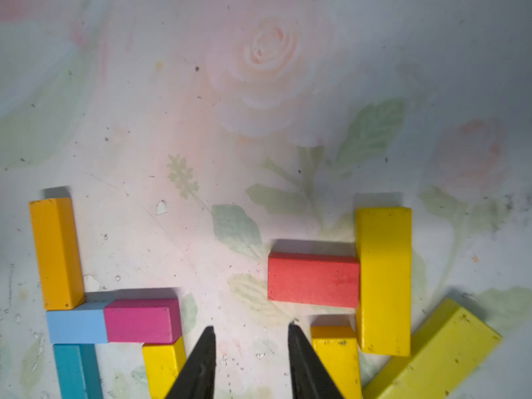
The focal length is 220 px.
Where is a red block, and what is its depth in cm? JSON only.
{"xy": [314, 280], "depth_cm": 15.2}
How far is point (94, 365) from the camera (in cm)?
20.6
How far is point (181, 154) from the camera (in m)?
0.181
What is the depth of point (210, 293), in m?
0.183
